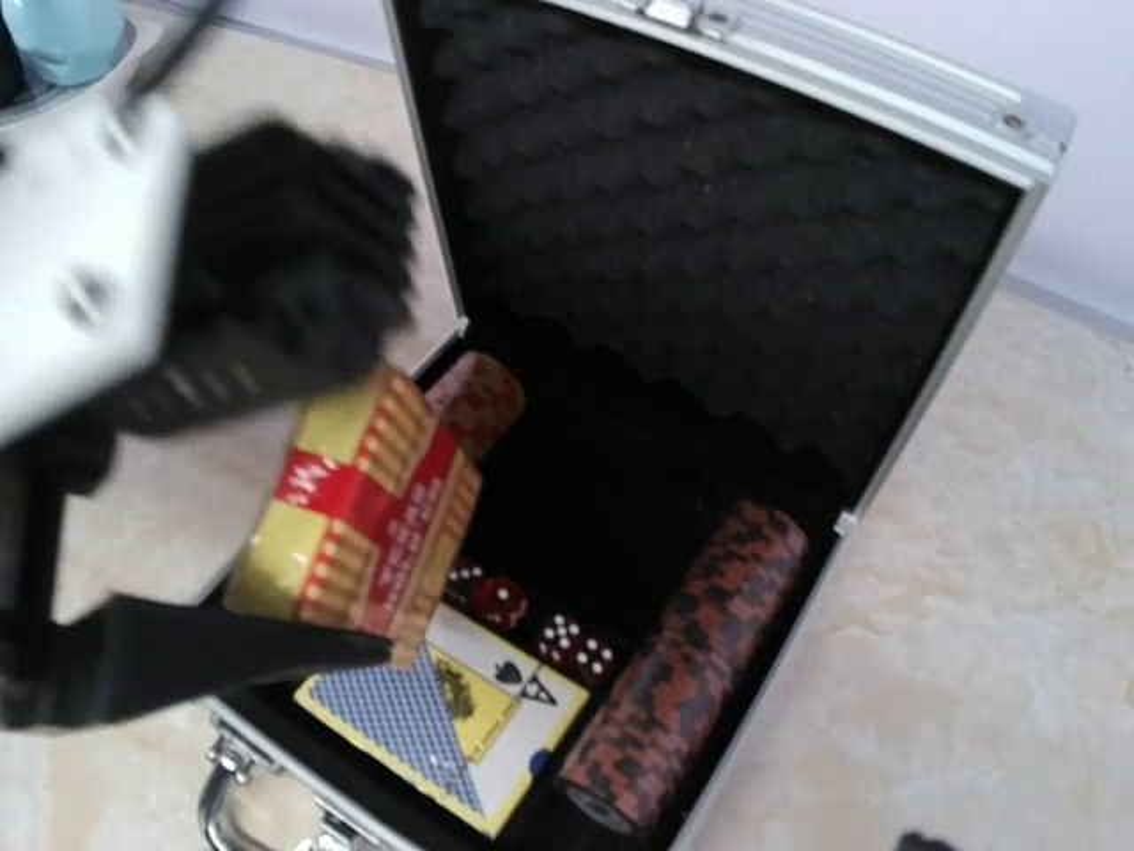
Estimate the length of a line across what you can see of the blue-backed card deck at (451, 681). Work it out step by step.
True size ≈ 6.4 cm
Edge pixels: (392, 771), (486, 629)
Size in pixels = sqrt((486 - 392)^2 + (771 - 629)^2) = 170 px
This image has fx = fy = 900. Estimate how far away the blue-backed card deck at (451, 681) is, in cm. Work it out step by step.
Depth = focal length * true size / size in pixels = 900 * 6.4 / 170 = 33.9 cm
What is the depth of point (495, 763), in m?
0.310
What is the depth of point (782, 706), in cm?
35.5
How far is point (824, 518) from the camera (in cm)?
36.9
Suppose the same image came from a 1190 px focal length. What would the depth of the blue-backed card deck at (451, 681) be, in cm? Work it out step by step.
Depth = focal length * true size / size in pixels = 1190 * 6.4 / 170 = 44.8 cm
